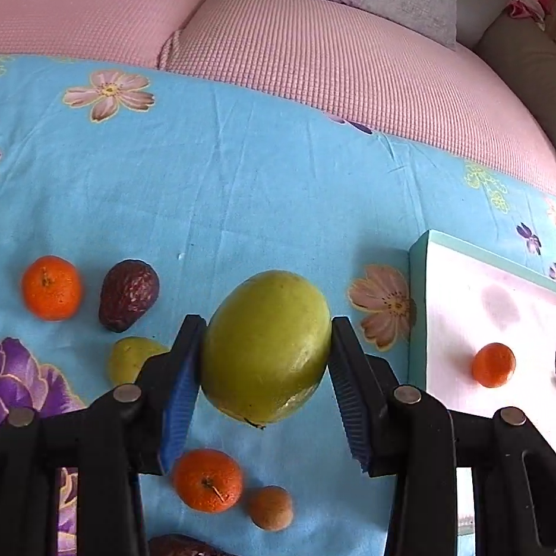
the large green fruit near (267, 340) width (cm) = 3.6
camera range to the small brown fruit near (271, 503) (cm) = 14.9
